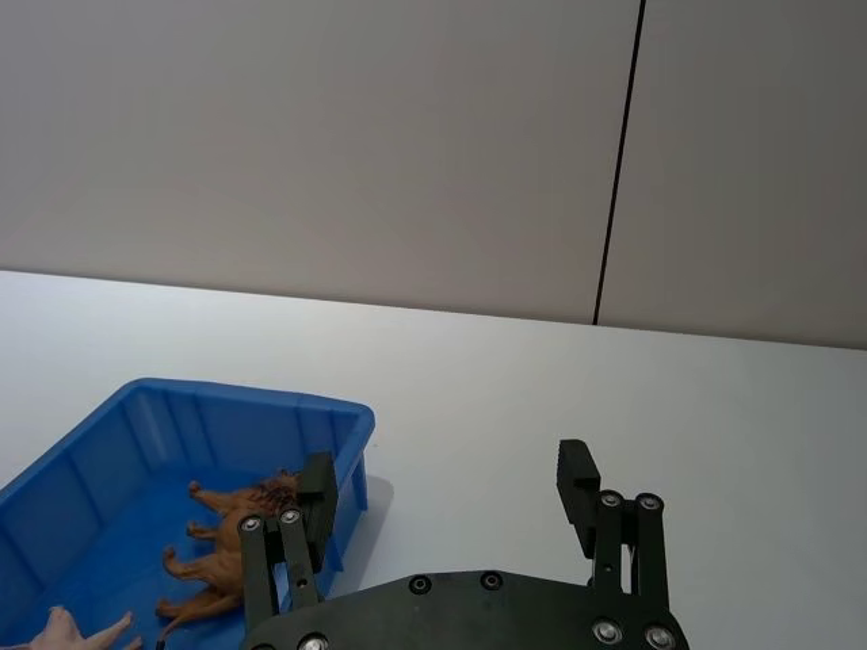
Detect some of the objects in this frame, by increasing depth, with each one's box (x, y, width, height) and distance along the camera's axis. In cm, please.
- brown lion figurine: [156, 470, 142, 177]; 29.4 cm
- blue plastic bin: [0, 379, 374, 271]; 32.7 cm

